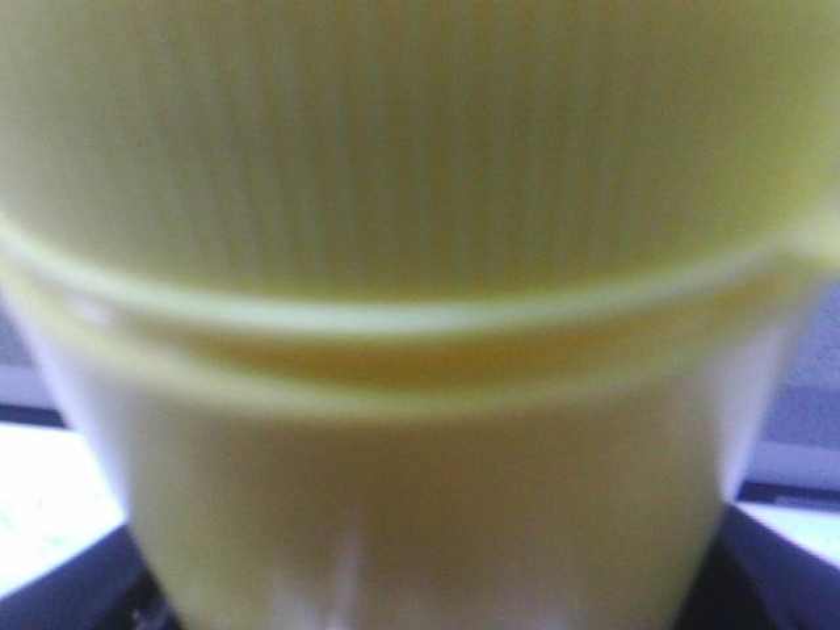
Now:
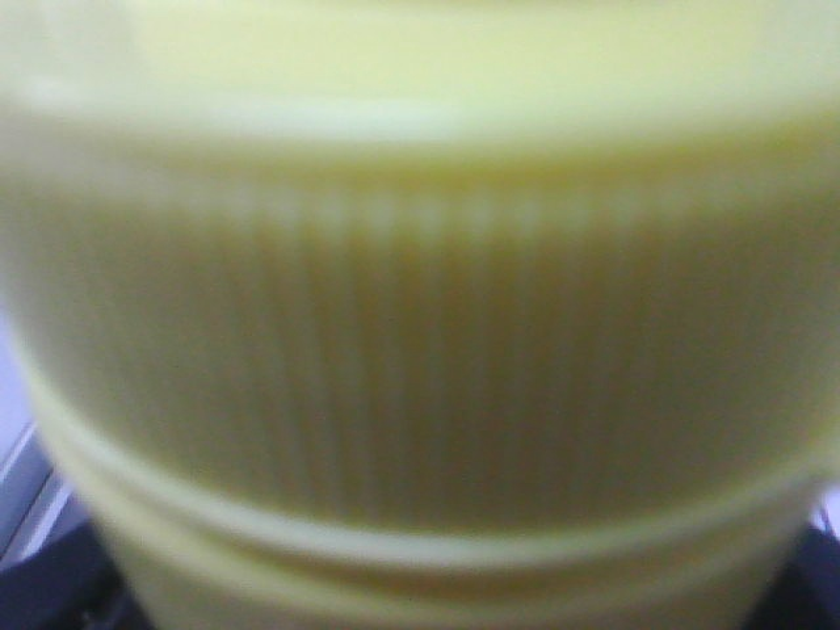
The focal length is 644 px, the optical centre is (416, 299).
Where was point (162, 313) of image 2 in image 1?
out of view
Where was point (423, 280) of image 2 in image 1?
out of view
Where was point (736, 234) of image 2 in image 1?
out of view
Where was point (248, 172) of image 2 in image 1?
out of view
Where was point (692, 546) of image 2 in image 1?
on the gripper
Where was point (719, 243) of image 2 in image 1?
out of view
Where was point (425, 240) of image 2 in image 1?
out of view
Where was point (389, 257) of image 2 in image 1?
out of view
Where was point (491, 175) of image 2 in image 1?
out of view
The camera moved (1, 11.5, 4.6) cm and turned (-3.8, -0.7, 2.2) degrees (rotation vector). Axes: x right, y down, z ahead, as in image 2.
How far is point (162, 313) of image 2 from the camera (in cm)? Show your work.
Match in image 1: out of view, so can't triangulate
Depth ≈ 10.5 cm
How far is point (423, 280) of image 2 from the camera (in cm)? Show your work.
Match in image 1: out of view, so can't triangulate
Depth ≈ 10.4 cm
